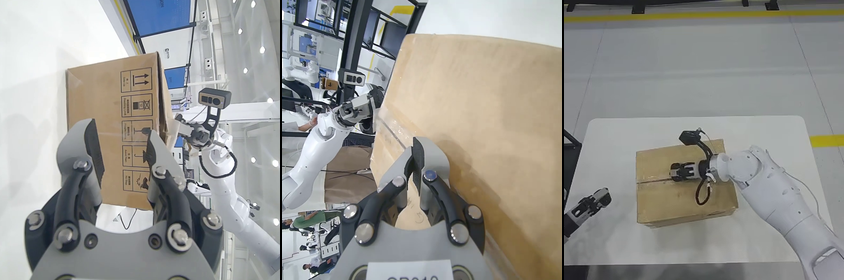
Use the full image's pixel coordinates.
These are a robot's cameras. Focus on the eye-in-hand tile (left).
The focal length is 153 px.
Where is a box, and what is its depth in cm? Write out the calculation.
Pixel: (114, 119)
Edge pixels: (109, 61), (137, 208)
Apparent size = √((137 − 109)² + (208 − 61)²) = 150 px
Physical size ≈ 23.2 cm
Distance = focal length × physical size ÷ apparent size = 153 × 23.2 ÷ 150 = 23.7 cm
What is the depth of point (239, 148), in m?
6.364
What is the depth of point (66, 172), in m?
0.085
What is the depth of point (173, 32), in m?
2.776
